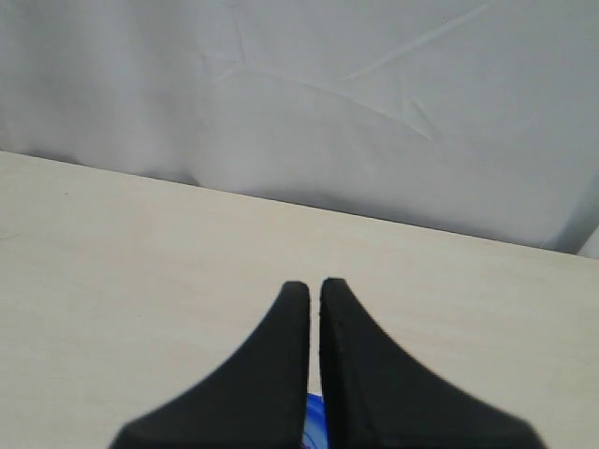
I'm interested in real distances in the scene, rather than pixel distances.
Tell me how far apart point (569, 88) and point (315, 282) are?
34.4 cm

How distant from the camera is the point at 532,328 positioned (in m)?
0.515

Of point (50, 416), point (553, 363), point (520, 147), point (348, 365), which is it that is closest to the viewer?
point (348, 365)

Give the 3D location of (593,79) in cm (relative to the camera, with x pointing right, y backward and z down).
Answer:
(30.7, -48.3, -13.0)

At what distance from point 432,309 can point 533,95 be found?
25.8cm

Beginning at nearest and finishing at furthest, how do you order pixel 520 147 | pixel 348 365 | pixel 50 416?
pixel 348 365, pixel 50 416, pixel 520 147

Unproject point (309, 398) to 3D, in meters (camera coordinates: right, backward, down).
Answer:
(0.010, -0.422, 0.176)

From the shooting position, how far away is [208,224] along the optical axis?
592mm

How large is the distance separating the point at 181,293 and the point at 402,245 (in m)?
0.282

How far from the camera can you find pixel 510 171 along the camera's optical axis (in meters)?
0.570

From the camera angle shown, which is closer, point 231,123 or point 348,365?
point 348,365

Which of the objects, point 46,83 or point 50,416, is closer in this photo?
point 50,416

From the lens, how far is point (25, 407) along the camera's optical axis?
39.6cm

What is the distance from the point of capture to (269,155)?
1.996 ft

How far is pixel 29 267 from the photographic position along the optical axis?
0.511m

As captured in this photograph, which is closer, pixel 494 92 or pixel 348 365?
pixel 348 365

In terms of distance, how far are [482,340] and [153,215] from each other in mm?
415

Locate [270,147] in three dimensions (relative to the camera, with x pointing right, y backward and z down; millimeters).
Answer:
(-37, -599, -75)

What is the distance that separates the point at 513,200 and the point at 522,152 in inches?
2.88

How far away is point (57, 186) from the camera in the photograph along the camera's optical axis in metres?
0.618

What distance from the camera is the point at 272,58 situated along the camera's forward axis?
518 mm

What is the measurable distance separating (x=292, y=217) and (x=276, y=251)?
0.223 ft

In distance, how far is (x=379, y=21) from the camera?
1.574 ft
